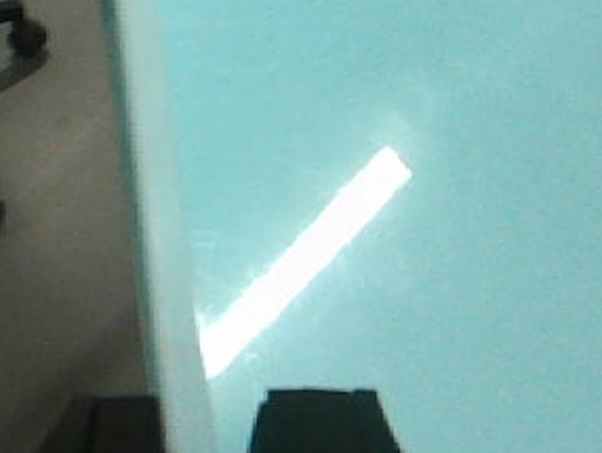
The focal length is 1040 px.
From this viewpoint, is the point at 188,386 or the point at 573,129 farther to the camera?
the point at 573,129

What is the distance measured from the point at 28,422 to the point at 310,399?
120.7 centimetres

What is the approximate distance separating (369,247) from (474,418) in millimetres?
40

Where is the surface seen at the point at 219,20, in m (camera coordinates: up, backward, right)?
(0.045, -0.226, -0.018)

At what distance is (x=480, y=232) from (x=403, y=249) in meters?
0.016

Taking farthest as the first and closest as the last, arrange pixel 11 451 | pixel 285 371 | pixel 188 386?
1. pixel 11 451
2. pixel 285 371
3. pixel 188 386

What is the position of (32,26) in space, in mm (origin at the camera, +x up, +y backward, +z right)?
(309, -1570, -414)

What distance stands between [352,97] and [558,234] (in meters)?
0.051

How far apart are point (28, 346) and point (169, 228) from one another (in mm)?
1243

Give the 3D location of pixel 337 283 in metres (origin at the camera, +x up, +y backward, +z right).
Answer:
(-0.012, -0.220, 0.008)

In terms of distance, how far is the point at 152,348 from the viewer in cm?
10.8

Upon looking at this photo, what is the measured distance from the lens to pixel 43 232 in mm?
1407

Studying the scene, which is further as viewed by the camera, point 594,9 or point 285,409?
point 594,9

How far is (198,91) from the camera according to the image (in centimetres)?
22.5

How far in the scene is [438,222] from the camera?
0.734ft

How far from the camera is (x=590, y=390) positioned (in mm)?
218

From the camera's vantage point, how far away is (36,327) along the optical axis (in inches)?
52.12

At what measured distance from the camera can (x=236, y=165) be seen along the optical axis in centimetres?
22.5

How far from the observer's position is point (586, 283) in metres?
0.222

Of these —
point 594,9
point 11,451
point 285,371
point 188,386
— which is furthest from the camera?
point 11,451

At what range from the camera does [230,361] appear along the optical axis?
0.211 metres

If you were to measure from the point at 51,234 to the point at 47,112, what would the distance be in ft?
0.740

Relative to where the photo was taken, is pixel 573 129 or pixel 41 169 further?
pixel 41 169
